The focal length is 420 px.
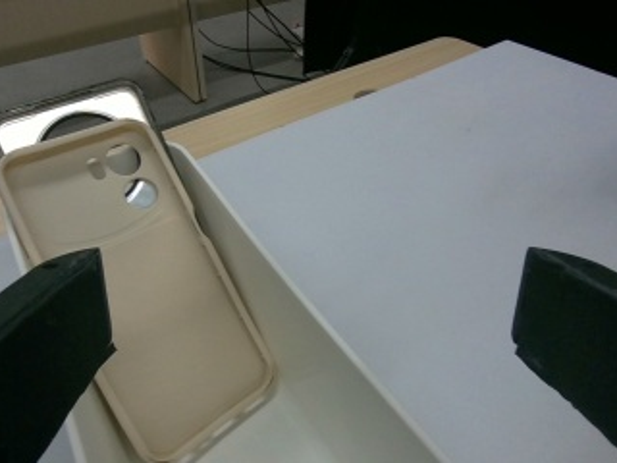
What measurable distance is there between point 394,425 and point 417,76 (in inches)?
18.80

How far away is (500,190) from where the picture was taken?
379 mm

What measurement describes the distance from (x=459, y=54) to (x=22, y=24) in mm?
1326

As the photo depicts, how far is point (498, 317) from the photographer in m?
0.284

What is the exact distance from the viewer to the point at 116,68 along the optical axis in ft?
6.548

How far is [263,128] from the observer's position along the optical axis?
47.1 cm

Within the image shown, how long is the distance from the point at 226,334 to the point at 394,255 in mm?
146

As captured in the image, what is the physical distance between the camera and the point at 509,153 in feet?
1.375

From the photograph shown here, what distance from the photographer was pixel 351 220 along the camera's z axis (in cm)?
34.2

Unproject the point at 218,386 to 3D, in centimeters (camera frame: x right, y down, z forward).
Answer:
(-4.8, 8.3, 22.0)

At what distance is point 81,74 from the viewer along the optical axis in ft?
6.375

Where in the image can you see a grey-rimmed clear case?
[51,108]

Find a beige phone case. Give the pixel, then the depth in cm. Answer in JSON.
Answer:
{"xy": [159, 290], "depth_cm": 21.6}

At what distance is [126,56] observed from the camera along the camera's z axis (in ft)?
6.813

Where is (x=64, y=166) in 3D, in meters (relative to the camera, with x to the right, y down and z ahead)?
(-0.125, -0.033, 0.206)

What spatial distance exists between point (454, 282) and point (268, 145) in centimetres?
21.5

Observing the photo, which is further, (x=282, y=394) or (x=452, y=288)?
(x=452, y=288)

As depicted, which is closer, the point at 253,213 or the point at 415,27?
the point at 253,213

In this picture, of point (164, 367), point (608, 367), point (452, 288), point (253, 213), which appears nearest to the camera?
point (608, 367)
